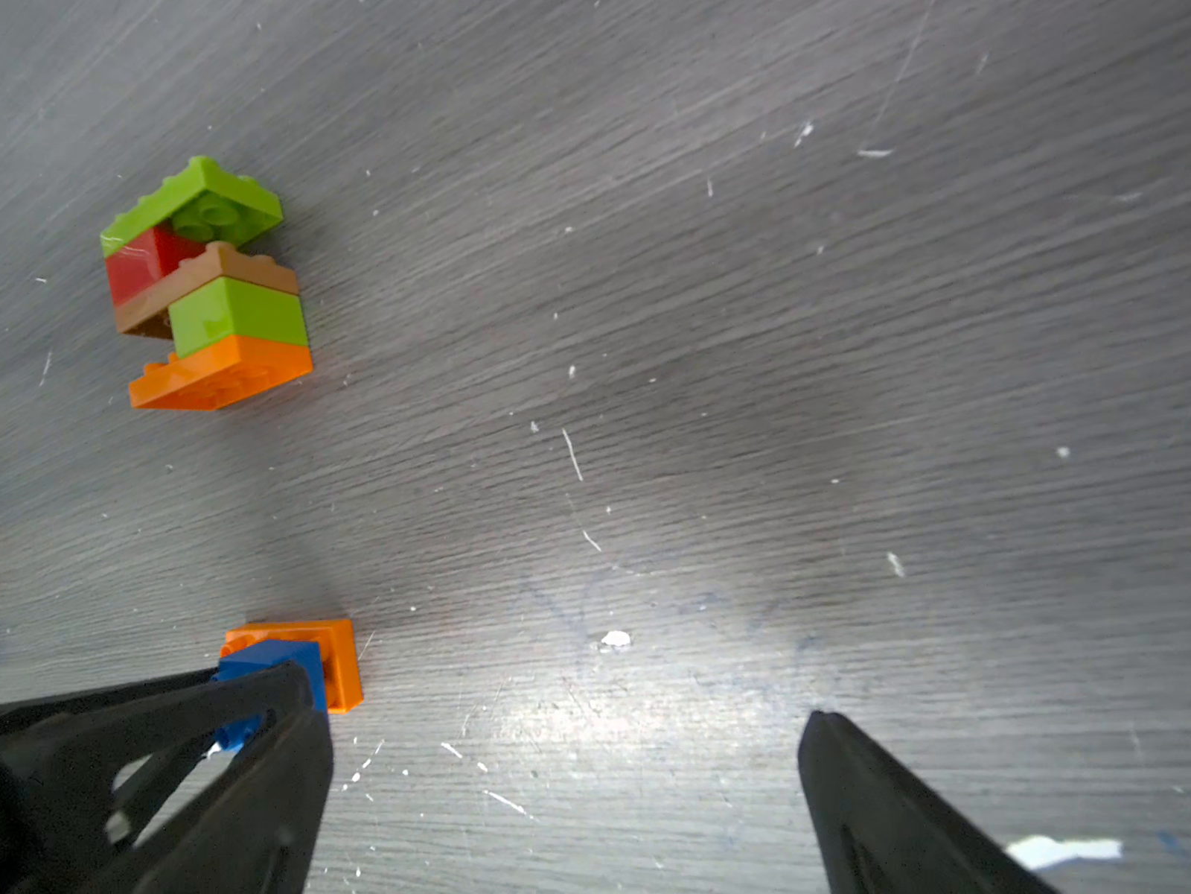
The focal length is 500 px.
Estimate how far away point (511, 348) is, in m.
0.167
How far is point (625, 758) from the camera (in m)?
0.160
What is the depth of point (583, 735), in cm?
16.5
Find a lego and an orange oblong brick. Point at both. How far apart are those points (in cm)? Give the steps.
Lego: pixel (207, 380), depth ~ 18.3 cm
Orange oblong brick: pixel (330, 635), depth ~ 19.4 cm
Offset in the image plane ~ 9.9 cm
Depth offset = 19.4 - 18.3 = 1.1 cm
Total distance = sqrt(offset in the image plane**2 + depth offset**2) = sqrt(9.9**2 + 1.1**2) = 10.0 cm
